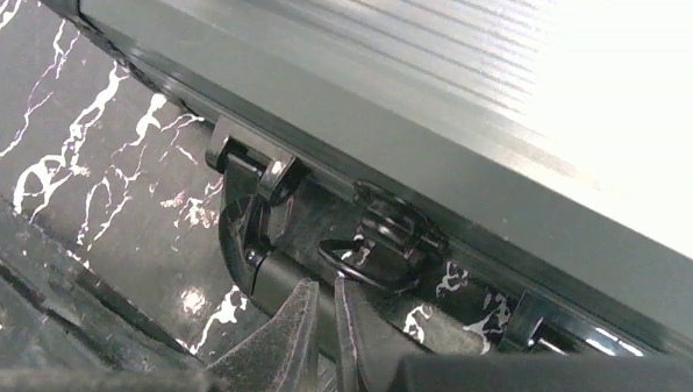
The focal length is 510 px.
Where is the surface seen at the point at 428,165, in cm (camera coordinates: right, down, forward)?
(1.9, -0.7, 11.8)

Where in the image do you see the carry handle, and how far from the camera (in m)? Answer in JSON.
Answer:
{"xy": [286, 273], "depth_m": 0.194}

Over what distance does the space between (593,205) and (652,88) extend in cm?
2.7

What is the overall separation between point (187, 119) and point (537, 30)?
0.608 ft

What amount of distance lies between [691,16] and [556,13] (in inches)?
1.01

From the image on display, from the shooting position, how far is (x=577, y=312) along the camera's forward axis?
13.5cm

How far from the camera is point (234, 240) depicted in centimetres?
19.9

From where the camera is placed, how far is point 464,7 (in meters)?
0.118

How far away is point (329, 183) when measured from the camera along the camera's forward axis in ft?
0.617

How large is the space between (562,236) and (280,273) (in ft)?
0.375

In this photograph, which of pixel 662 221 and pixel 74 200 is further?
pixel 74 200

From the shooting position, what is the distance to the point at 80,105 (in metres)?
0.272

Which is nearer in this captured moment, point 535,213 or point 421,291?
point 535,213

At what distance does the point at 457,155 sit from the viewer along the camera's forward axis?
0.114m

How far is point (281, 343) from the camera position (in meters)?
0.096

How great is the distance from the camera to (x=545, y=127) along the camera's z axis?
0.106 meters

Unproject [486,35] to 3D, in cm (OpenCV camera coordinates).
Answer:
(3.1, -3.6, 11.5)

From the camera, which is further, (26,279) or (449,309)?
(26,279)

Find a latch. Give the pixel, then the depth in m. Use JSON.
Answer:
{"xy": [397, 239], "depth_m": 0.149}
